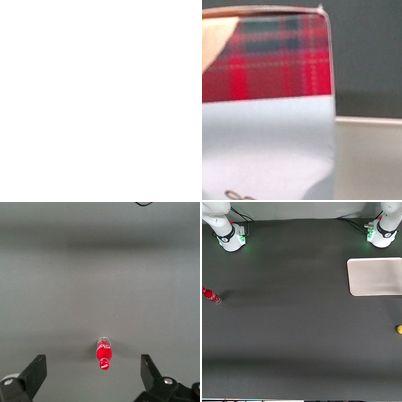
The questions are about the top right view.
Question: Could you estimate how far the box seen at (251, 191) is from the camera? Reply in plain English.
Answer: It's about 9 centimetres away.

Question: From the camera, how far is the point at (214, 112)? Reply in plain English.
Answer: The point at (214, 112) sits about 10 centimetres away.

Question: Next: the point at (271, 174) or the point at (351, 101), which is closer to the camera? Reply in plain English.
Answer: Looks like the point at (271, 174).

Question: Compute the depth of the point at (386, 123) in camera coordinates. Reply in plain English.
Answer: Somewhere near 30 centimetres.

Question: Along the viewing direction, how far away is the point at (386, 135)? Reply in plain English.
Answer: It's about 30 centimetres away.

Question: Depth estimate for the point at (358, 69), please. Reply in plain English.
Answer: I'd estimate 30 centimetres.

